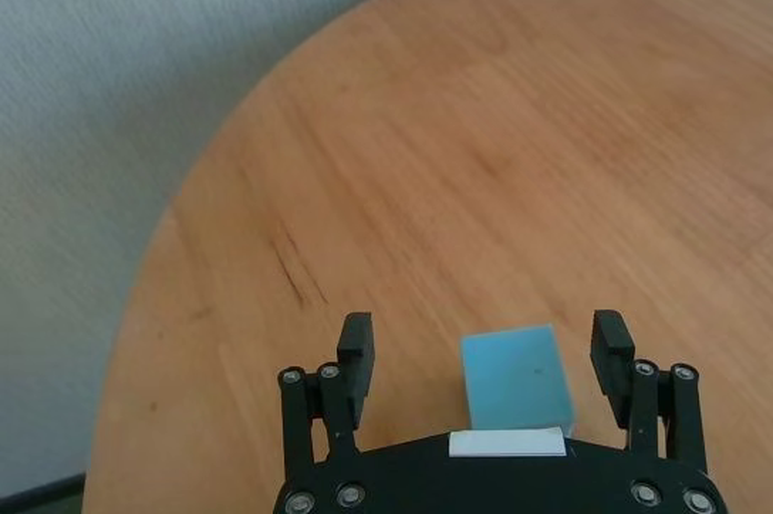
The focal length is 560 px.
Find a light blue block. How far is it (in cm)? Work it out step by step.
Position in the image: (513, 368)
Edges: (468, 392), (565, 379)
Size in pixels = √((565 − 468)² + (392 − 379)²) = 98 px
Real size ≈ 2.9 cm
Depth = focal length × real size ÷ size in pixels = 560 × 2.9 ÷ 98 = 16.6 cm
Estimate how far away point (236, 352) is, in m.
0.210
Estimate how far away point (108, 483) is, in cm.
18.1
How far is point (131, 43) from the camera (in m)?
0.393
